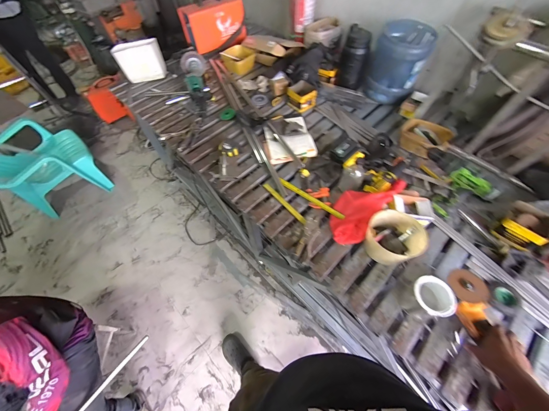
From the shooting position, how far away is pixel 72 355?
3.101ft

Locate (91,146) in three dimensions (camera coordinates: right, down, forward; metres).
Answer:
(-1.795, -0.577, 2.272)

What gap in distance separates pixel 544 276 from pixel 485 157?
49.3 cm

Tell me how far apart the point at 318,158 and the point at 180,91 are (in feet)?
3.08

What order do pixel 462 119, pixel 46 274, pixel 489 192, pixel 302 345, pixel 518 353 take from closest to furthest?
pixel 518 353 < pixel 489 192 < pixel 462 119 < pixel 302 345 < pixel 46 274

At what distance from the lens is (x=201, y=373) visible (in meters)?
1.33

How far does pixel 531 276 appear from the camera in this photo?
0.70 m

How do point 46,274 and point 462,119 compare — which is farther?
point 46,274

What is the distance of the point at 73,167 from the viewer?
1.71 m

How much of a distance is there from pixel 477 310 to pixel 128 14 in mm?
2619

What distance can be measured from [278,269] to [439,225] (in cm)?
90.8

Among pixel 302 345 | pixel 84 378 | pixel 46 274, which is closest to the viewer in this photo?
pixel 84 378

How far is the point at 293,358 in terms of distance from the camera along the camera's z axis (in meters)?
1.34

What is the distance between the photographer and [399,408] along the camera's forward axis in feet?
0.97

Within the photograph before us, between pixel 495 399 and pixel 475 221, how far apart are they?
51.7cm

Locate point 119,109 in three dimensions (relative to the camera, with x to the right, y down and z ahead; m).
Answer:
(-1.529, -0.947, 2.284)

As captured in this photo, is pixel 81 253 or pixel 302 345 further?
pixel 81 253

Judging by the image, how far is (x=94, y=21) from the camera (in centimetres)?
155.2

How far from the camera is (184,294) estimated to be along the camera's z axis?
155.3 centimetres

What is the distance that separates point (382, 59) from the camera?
112.4 cm

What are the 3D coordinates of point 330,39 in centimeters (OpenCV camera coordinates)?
(33.9, -101.0, 140.5)

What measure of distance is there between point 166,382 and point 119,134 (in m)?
2.28
